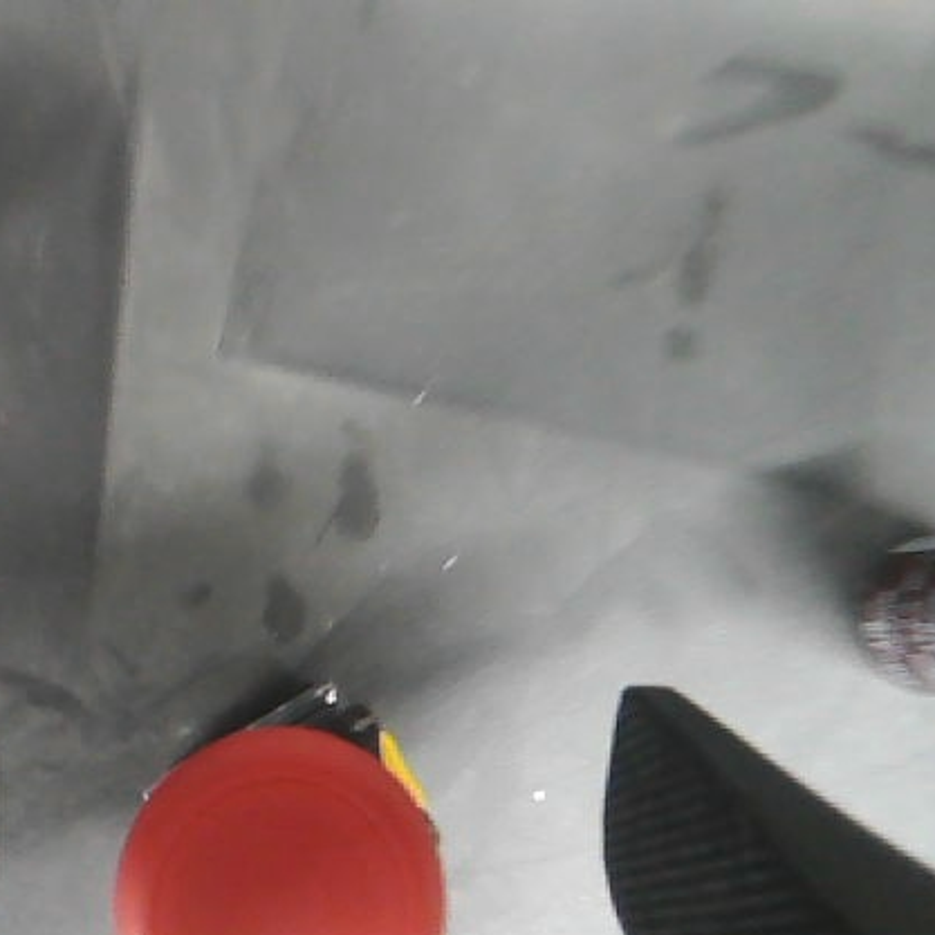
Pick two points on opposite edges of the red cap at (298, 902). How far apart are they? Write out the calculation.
Actual size ≈ 3.9 cm
Opposite edges: (115, 902), (442, 902)
Size in pixels = 442 - 115 = 327 px
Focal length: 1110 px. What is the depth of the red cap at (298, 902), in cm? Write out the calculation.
Depth = focal length · actual size / size in pixels = 1110 · 3.9 / 327 = 13.2 cm
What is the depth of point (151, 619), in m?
0.214
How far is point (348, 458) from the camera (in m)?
0.220
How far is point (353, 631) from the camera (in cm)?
21.5
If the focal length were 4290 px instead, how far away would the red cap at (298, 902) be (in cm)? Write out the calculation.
Depth = focal length · actual size / size in pixels = 4290 · 3.9 / 327 = 51.2 cm
